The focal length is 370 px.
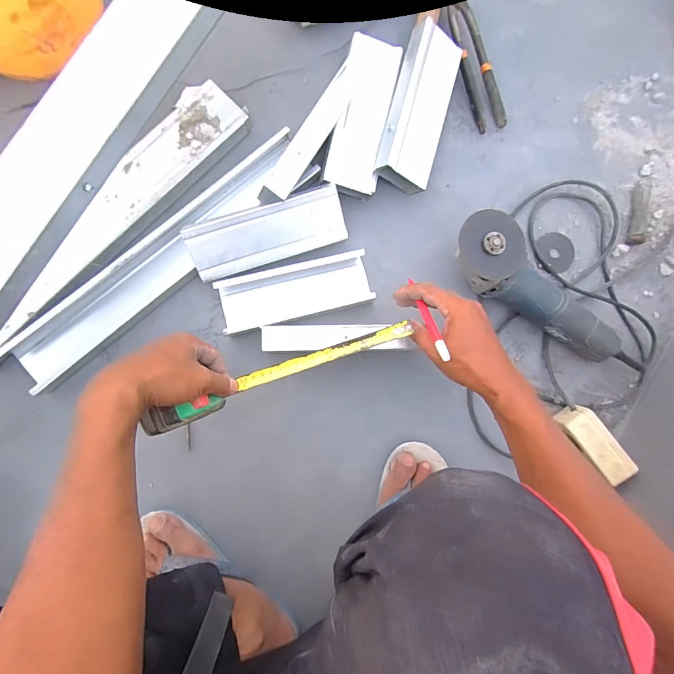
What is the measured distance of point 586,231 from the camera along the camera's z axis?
58.9 cm

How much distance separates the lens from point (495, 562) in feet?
0.476

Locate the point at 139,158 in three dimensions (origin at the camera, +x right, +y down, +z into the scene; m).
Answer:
(-0.276, -0.249, 0.520)

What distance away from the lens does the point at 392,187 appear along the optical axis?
0.572 meters

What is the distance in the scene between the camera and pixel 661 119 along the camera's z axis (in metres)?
0.613

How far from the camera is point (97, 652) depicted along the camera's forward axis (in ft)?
0.721

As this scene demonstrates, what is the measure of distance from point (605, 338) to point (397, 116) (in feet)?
1.395

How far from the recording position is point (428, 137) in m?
0.539

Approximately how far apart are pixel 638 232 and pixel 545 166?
174mm

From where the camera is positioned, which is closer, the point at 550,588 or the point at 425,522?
the point at 550,588

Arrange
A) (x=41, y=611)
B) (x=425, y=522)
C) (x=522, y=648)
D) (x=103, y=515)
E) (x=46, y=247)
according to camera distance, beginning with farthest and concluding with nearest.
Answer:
(x=46, y=247) → (x=103, y=515) → (x=41, y=611) → (x=425, y=522) → (x=522, y=648)

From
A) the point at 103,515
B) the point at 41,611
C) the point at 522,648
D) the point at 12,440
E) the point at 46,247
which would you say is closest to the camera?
the point at 522,648

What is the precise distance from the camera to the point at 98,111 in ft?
1.393

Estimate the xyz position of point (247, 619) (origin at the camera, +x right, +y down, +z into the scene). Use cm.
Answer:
(-10.9, 34.5, 45.4)

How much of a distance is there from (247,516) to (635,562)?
0.450 meters

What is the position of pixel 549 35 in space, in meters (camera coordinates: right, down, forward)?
(0.349, -0.494, 0.611)

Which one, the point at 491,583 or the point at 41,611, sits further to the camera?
the point at 41,611

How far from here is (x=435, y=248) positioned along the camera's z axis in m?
0.566

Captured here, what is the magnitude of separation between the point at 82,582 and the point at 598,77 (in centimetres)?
89.5

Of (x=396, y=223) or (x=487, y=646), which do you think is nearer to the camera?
(x=487, y=646)

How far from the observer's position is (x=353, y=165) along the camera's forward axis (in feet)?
1.750

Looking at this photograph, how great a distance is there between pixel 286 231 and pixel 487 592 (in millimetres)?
473

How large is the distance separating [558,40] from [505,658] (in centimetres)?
82.7
